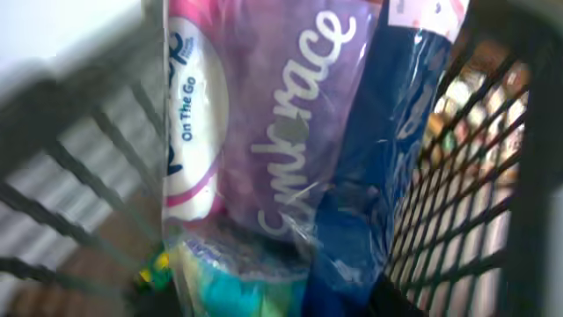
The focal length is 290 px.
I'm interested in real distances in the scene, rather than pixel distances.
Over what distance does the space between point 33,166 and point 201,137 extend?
0.179 meters

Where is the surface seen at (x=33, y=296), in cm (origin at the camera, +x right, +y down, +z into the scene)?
(-18.4, 10.2, 21.0)

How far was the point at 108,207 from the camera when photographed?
24.6 cm

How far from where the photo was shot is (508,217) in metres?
0.156

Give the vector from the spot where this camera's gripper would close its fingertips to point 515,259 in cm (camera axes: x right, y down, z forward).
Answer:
(11.4, 1.5, 4.2)

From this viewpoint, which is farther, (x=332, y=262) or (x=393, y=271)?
(x=393, y=271)

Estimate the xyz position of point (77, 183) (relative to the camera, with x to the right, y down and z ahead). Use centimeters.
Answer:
(-15.3, 1.8, 21.2)

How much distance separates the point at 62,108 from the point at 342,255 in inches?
7.99

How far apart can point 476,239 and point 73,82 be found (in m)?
0.278

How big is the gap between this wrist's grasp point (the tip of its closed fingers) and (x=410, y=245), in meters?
0.230

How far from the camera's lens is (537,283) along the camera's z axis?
0.396 ft

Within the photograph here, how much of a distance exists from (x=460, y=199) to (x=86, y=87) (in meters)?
0.288

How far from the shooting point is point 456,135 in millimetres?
286

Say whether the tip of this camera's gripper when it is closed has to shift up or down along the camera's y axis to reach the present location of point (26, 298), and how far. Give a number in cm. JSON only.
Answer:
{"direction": "down", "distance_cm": 6.7}

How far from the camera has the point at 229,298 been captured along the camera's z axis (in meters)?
0.065

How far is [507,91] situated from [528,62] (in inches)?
0.94

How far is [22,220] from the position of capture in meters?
0.187

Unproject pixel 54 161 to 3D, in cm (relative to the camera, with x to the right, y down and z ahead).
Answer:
(-15.4, 0.2, 19.1)

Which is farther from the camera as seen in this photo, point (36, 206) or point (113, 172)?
point (113, 172)

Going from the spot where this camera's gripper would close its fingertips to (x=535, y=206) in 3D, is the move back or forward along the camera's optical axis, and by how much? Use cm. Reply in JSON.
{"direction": "forward", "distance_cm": 4.7}

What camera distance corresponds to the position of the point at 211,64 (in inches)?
2.59

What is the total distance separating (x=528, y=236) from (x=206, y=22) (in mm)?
170

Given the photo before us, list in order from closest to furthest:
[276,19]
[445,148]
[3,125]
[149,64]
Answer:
[276,19]
[3,125]
[149,64]
[445,148]

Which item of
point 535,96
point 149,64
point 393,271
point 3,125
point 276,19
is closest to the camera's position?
point 276,19

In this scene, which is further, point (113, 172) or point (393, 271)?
point (393, 271)

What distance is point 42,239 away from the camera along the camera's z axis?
0.204 m

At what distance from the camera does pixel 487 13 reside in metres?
0.238
